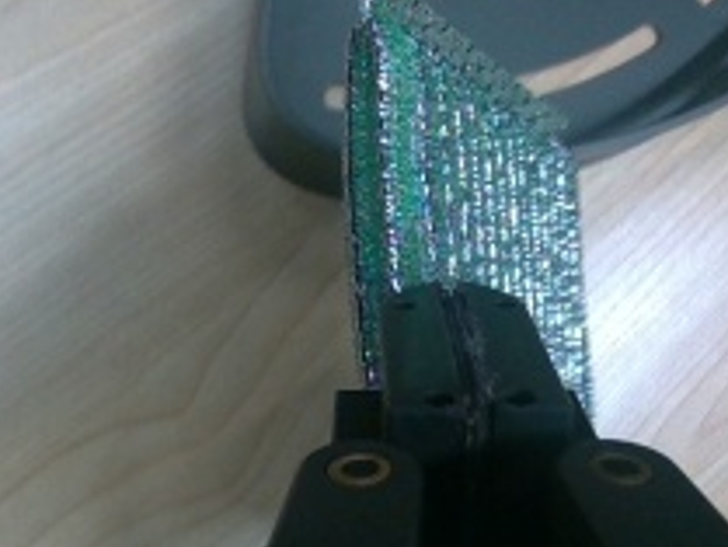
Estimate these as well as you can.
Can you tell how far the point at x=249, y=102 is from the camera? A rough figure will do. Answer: 0.22 meters
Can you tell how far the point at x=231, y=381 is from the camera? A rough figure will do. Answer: 0.21 meters
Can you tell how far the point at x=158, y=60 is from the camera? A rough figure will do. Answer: 0.22 meters
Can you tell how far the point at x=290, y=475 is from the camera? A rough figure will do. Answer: 0.21 meters
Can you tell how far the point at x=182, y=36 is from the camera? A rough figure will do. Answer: 0.22 meters
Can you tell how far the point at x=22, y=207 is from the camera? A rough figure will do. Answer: 0.21 meters
